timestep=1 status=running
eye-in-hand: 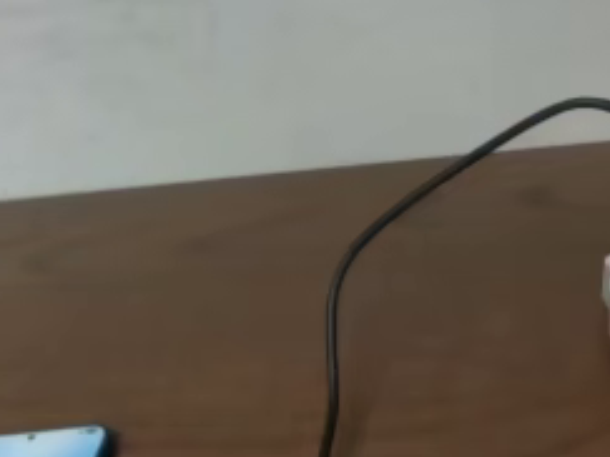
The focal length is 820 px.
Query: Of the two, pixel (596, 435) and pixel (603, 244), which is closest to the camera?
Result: pixel (596, 435)
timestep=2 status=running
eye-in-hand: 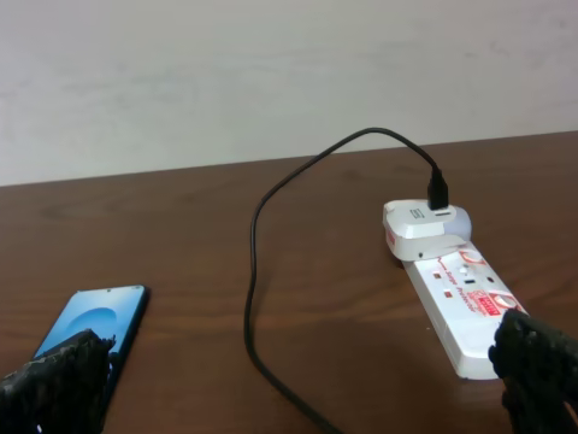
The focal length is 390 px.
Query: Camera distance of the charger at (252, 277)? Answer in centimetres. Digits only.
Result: 37.3
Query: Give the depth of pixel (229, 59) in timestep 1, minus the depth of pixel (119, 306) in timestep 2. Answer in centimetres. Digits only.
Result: 23.3
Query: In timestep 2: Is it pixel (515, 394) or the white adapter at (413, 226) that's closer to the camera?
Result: pixel (515, 394)
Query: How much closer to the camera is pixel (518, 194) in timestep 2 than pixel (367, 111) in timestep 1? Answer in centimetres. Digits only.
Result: 12.9
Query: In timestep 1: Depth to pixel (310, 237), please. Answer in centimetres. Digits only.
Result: 52.7
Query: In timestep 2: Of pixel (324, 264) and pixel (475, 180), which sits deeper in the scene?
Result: pixel (475, 180)
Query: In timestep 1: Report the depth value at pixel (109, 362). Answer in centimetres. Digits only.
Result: 43.8
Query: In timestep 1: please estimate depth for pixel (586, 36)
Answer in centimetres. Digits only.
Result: 56.2
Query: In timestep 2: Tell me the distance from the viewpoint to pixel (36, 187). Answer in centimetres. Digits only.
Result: 60.4
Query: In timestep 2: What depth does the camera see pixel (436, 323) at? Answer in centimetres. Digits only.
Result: 30.1
